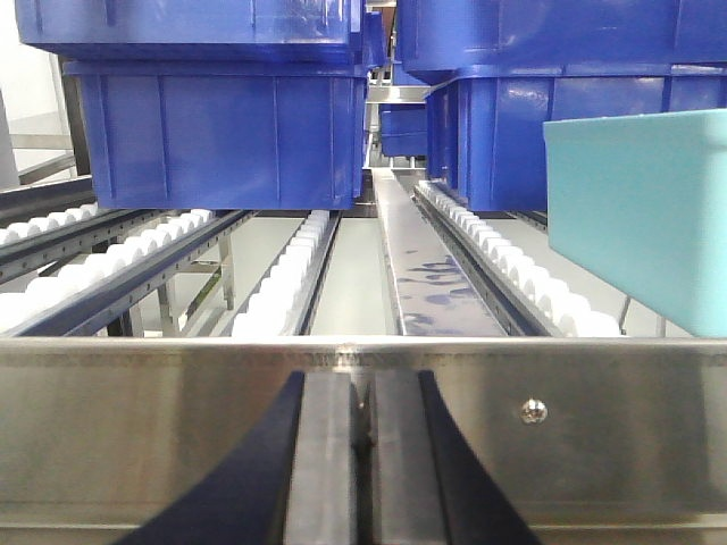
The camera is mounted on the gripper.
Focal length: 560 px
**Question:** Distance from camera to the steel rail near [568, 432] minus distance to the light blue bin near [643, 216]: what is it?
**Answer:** -0.110 m

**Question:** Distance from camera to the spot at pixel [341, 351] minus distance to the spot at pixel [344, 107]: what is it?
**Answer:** -0.465 m

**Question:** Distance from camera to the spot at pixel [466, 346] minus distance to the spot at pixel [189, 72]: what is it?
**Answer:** -0.447 m

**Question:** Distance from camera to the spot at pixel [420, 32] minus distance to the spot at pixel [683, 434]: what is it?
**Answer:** 0.519 m

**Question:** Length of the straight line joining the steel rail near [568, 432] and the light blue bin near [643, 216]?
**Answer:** 0.161 m

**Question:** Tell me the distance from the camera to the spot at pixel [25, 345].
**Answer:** 0.203 m

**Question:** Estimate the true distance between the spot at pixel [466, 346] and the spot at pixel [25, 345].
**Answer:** 0.158 m

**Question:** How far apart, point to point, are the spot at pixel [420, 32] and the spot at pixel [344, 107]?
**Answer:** 0.158 m

